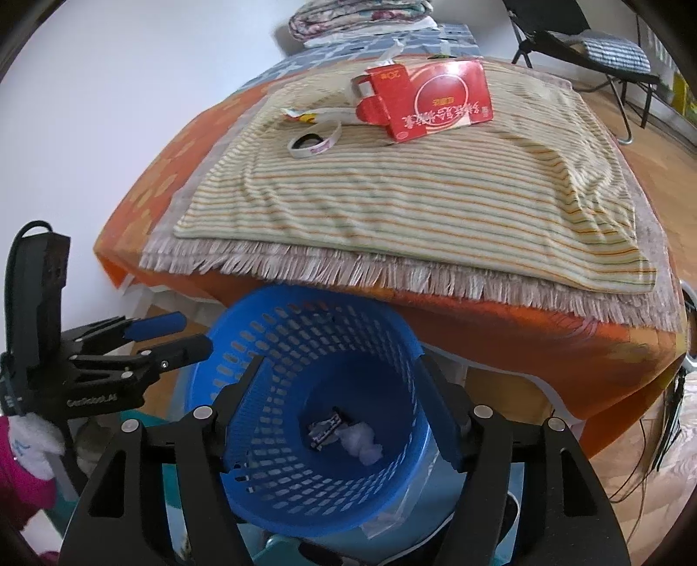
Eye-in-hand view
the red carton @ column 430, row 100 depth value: 202 mm
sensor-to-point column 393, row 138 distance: 224 mm
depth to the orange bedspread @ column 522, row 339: 166 mm
